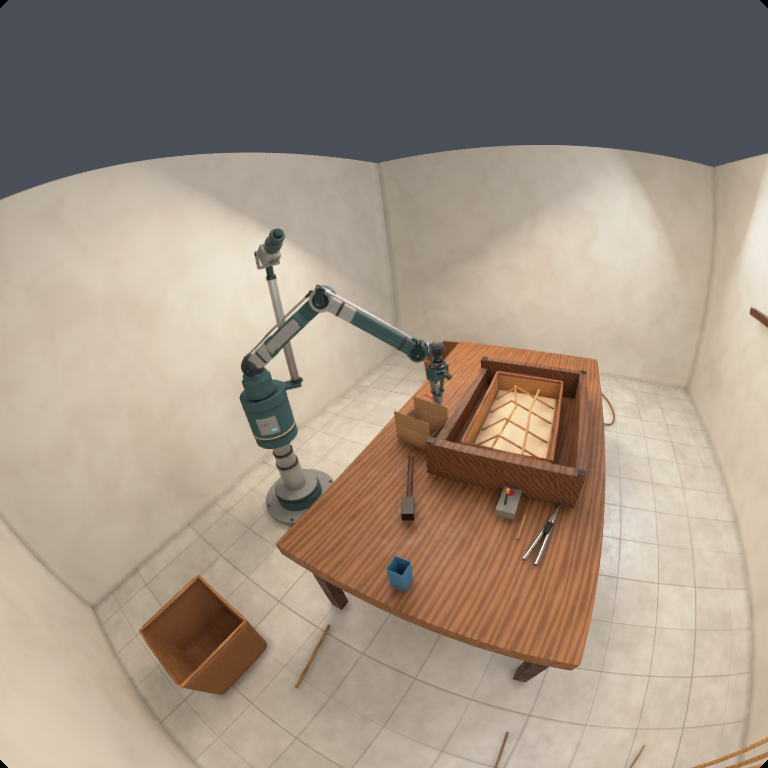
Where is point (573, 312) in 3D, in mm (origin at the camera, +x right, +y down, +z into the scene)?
(2144, -809, 3174)

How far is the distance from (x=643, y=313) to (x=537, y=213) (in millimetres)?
1612

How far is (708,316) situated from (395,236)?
3.918m

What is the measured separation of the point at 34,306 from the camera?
3.250 feet

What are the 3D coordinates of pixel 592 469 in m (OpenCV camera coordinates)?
(0.972, 0.399, 1.258)

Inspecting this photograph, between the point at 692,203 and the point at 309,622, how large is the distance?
477.0cm

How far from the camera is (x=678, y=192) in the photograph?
1879 mm

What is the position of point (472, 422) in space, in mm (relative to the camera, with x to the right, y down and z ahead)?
(420, 183, 1490)

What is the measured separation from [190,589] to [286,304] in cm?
233.3

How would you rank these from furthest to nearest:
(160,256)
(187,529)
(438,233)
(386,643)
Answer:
(438,233), (187,529), (160,256), (386,643)

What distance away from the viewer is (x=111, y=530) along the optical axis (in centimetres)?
150.9

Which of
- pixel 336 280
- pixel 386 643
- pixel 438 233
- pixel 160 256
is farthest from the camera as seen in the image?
pixel 438 233

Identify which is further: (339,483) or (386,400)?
(386,400)

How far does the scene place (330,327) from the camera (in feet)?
10.852

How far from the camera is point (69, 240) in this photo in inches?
42.88

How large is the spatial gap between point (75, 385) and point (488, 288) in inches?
157.25

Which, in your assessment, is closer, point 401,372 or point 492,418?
point 492,418

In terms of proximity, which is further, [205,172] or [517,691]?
[205,172]

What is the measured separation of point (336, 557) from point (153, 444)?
1.613 m

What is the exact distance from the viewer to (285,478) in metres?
2.111

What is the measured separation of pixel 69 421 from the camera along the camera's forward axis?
50.13 inches

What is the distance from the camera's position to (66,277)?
1.136 m

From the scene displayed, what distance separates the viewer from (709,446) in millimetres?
1902
